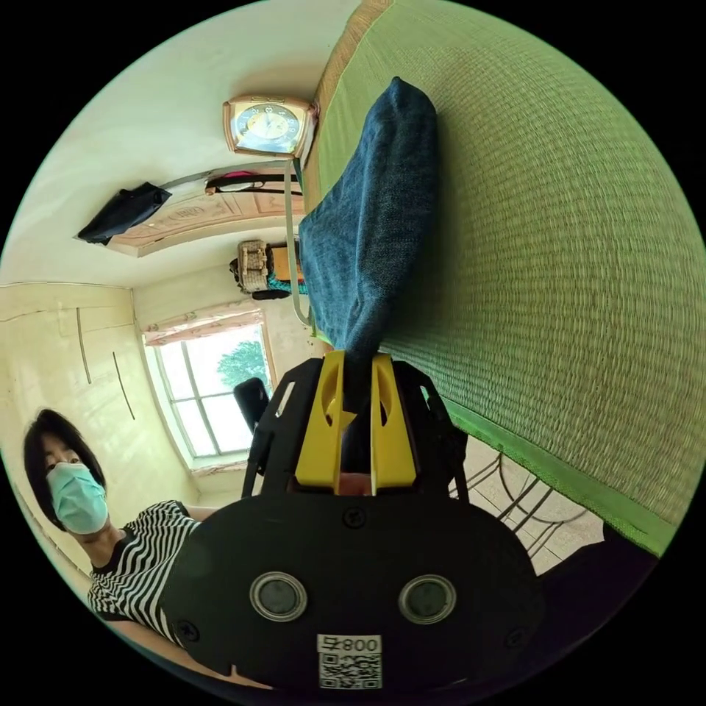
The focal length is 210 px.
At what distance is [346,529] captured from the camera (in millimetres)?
42

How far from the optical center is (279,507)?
4.5 centimetres

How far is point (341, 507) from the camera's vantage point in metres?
0.05

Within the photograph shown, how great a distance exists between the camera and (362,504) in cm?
4.7

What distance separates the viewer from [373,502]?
0.157 ft

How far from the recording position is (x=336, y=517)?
0.145 feet

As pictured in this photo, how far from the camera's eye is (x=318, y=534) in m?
0.04

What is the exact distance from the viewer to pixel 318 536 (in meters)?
0.04

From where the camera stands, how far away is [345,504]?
0.05 m
